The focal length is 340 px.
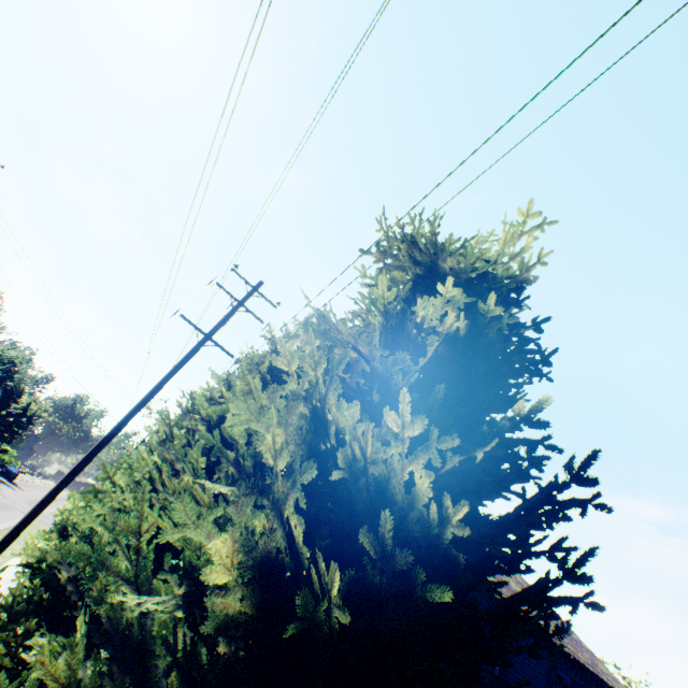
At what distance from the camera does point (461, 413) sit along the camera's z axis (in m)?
2.90

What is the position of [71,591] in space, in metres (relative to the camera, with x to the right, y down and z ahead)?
(-4.82, 4.38, 6.08)

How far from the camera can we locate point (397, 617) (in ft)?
4.83

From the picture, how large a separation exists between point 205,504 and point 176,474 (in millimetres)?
5485

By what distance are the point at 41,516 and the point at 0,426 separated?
20.7 m

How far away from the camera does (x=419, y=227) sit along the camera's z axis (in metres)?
3.97

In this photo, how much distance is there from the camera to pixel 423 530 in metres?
1.85

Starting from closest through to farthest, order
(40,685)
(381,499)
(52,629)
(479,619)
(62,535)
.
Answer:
(381,499)
(479,619)
(40,685)
(52,629)
(62,535)

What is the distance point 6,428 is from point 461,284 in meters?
70.6

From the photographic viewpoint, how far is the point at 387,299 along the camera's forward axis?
3.14 meters

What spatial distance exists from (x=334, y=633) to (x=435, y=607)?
734 millimetres

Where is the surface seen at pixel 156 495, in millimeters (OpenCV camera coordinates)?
(-3706, 2984, 6797)

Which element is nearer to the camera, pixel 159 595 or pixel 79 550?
pixel 79 550

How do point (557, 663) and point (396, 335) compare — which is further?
point (557, 663)

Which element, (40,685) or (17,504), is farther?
(17,504)

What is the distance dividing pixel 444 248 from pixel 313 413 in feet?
8.09

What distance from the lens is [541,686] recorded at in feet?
49.1

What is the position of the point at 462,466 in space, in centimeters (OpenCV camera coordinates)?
(104, 107, 300)

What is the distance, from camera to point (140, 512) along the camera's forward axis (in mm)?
2260

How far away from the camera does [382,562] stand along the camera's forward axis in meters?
1.53

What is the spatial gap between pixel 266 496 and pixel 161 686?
1.23 metres

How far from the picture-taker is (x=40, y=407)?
191 ft

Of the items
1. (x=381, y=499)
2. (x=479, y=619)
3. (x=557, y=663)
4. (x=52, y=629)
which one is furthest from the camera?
(x=557, y=663)
